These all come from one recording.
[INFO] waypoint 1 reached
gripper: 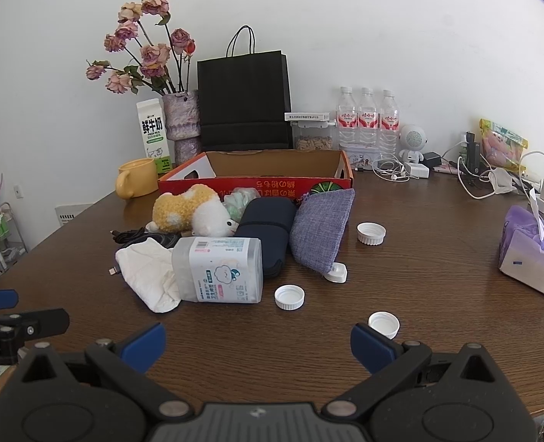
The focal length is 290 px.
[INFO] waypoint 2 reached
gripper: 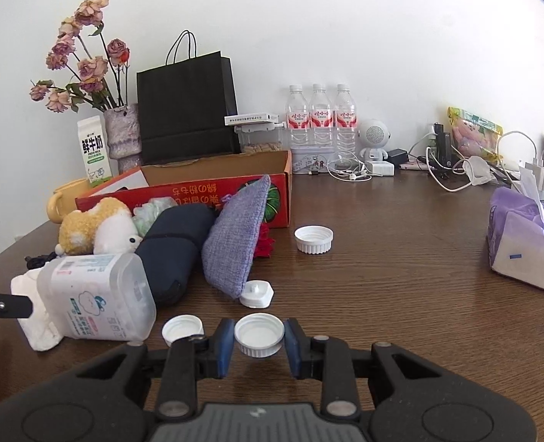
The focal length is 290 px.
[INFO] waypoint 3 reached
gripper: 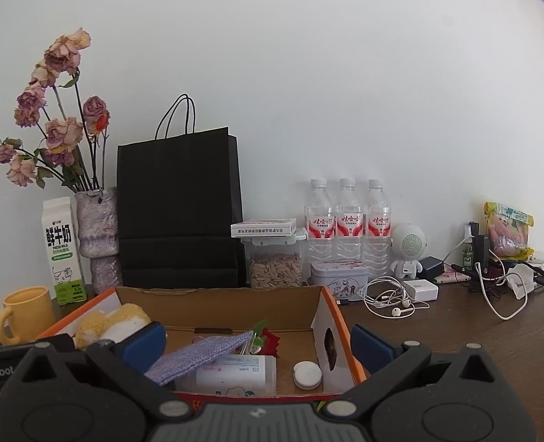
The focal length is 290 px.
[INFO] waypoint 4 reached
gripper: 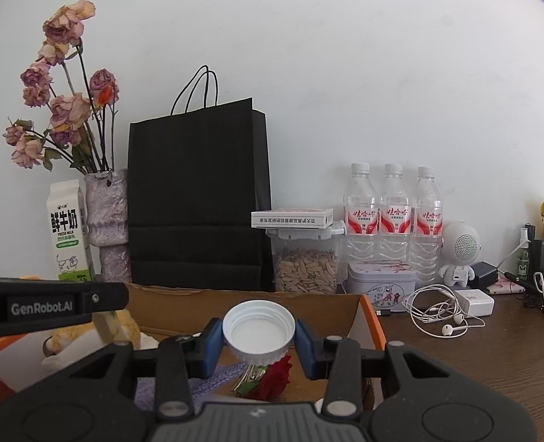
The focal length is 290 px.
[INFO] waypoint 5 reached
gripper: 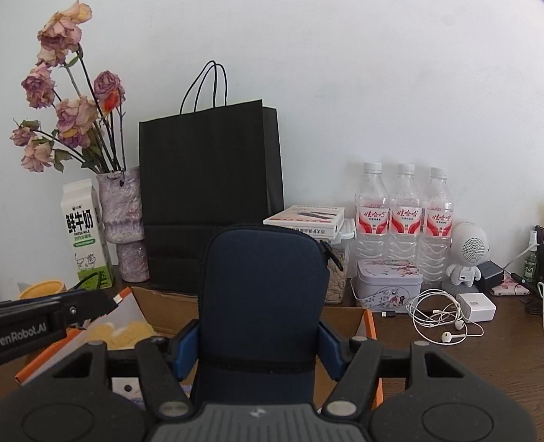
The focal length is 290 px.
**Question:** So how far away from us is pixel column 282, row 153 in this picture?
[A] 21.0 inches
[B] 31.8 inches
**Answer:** A

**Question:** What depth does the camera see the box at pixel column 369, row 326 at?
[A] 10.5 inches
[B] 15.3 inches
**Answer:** A

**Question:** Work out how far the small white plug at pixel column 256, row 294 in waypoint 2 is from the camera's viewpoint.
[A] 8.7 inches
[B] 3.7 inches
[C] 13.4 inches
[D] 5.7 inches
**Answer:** A

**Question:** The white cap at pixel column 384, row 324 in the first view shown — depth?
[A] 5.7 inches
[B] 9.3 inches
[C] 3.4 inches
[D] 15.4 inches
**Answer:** B

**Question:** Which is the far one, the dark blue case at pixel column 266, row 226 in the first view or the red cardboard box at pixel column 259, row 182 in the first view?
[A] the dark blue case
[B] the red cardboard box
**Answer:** B

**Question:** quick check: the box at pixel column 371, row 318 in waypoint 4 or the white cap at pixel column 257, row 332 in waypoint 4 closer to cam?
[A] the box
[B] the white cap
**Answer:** B

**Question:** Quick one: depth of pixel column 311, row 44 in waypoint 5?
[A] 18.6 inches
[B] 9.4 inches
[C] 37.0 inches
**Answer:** A

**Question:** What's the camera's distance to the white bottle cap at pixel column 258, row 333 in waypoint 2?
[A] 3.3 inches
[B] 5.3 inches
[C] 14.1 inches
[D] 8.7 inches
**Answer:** B

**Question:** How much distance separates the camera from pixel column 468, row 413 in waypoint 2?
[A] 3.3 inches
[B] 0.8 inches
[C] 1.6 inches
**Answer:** C

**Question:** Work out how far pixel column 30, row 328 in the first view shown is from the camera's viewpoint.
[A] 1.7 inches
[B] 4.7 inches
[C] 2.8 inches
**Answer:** B

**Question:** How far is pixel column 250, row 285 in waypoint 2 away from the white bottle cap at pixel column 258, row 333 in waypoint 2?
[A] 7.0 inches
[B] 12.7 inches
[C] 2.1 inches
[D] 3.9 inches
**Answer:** D

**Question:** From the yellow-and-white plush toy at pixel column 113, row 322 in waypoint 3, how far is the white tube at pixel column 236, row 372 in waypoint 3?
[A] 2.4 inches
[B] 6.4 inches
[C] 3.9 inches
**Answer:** B

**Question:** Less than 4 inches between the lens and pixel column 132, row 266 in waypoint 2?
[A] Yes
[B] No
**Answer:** B

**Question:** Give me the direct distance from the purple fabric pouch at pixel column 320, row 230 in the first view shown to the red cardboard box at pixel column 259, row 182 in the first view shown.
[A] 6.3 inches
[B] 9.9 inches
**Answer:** A

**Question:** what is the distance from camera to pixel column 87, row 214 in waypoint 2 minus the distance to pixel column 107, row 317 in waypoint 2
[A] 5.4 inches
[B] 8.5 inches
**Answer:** A

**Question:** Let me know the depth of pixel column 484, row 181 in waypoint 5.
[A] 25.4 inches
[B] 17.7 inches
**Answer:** B

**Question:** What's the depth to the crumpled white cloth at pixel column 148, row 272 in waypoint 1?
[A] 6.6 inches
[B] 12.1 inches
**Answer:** B

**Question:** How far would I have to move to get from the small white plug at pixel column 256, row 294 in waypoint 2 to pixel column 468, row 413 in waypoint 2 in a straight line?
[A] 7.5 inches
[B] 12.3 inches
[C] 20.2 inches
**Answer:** A

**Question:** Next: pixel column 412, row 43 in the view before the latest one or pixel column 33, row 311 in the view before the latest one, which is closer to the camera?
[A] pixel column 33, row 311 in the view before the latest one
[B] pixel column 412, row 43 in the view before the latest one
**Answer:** A

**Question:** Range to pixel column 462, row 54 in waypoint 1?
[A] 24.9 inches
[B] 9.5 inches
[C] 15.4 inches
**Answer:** A

